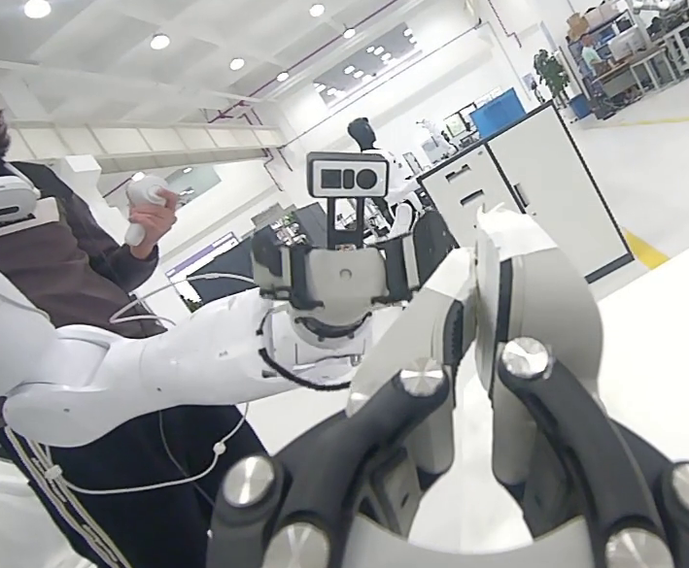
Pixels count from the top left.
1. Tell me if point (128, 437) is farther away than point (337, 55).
nope
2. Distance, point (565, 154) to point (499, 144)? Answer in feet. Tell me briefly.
Close to 1.1 ft.
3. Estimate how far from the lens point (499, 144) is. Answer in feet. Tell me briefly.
7.2 ft or so.
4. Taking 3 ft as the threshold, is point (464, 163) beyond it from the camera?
yep
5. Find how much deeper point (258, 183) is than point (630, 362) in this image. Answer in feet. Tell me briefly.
It's 22.2 ft deeper.
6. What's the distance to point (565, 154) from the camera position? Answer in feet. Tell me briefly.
Roughly 6.8 ft.
